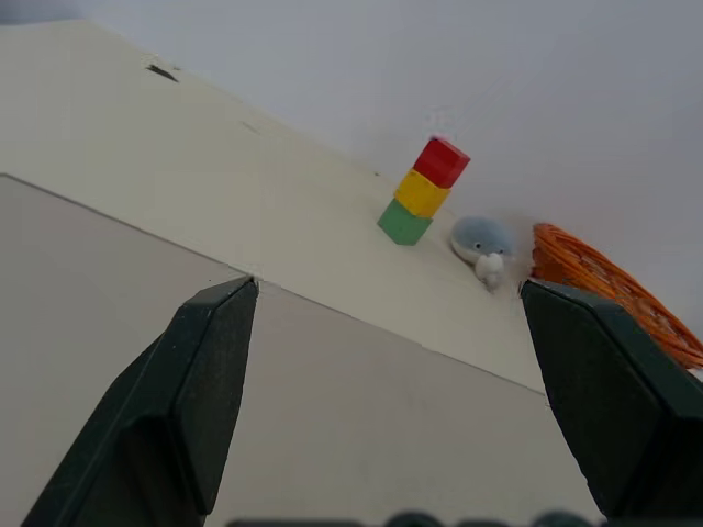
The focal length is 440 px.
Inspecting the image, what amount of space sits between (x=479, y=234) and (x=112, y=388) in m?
0.515

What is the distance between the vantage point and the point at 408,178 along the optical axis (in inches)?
18.34

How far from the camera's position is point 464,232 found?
0.548 meters

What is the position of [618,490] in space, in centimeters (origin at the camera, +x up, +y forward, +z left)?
(-3.7, 6.8, -4.3)

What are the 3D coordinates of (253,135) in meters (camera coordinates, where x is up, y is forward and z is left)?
(0.154, 0.523, 0.116)

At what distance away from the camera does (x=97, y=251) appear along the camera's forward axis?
234 millimetres

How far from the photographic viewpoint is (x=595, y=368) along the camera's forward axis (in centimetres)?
7.5

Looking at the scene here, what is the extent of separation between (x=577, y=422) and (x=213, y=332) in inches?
2.71

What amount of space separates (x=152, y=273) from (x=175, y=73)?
0.423m

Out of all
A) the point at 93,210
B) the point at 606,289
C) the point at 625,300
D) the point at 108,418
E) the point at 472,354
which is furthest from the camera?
the point at 625,300

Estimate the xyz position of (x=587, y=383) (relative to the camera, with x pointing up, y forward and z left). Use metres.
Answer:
(-0.022, 0.078, -0.043)

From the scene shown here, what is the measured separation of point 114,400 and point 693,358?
2.041 feet

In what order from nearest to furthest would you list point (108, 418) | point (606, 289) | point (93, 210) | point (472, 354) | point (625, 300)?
point (108, 418), point (93, 210), point (472, 354), point (606, 289), point (625, 300)

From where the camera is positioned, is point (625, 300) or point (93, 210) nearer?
point (93, 210)

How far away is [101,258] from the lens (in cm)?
23.1

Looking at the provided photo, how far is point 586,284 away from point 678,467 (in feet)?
1.655

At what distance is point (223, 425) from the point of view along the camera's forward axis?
7.9cm

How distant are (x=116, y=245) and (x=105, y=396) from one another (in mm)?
209

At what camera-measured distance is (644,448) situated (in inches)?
2.53

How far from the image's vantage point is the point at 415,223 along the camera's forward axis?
47.4 centimetres

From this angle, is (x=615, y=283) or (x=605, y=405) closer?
(x=605, y=405)

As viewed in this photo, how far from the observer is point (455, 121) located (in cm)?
64.7
